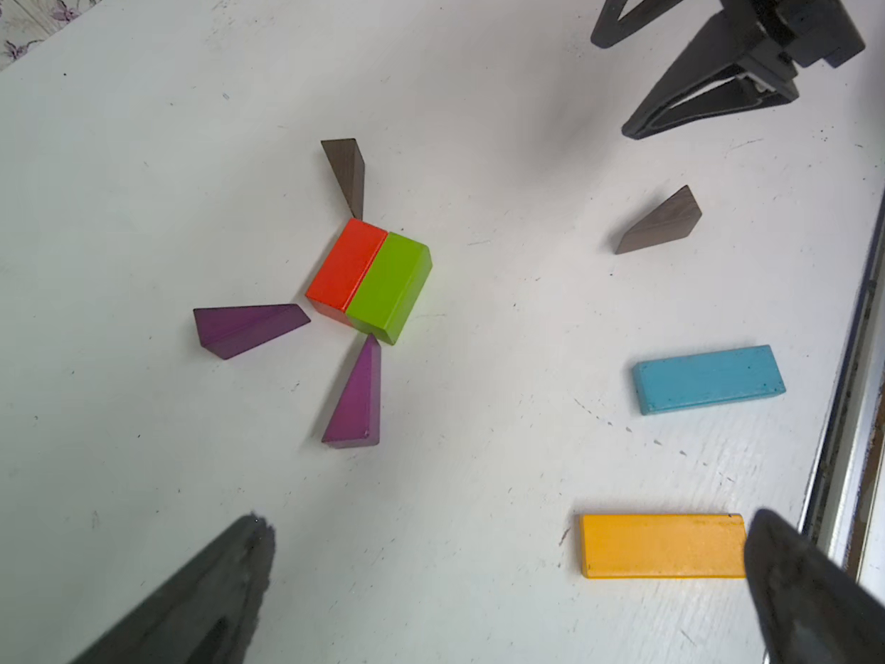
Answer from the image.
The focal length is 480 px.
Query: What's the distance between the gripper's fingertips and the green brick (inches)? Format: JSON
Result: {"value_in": 9}
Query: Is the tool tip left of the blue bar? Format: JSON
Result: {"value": true}
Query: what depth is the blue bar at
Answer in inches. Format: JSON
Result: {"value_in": 12}
